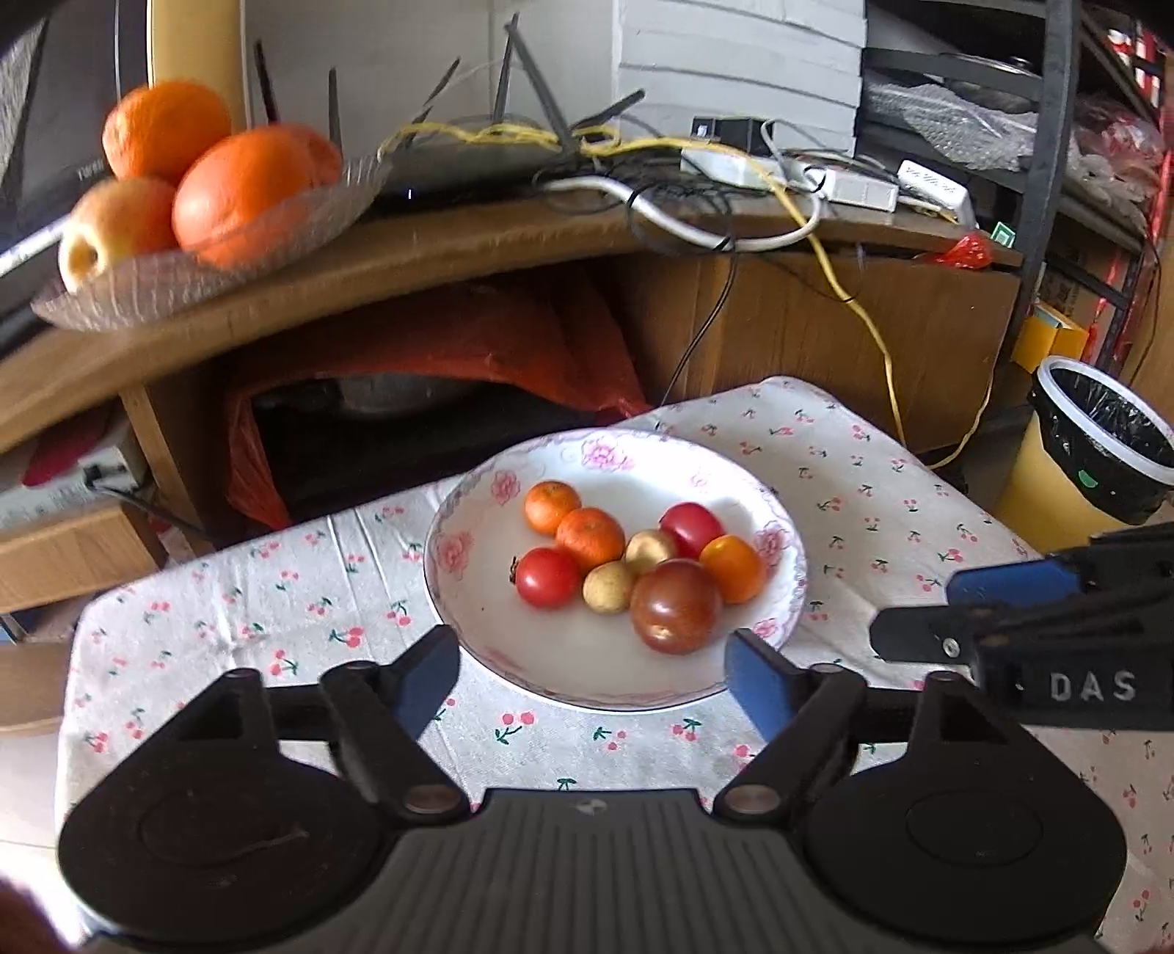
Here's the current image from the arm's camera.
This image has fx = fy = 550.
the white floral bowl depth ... 25 cm
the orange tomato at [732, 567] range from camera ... 24 cm
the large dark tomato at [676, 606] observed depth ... 22 cm
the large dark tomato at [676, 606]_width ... 4 cm
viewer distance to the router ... 38 cm
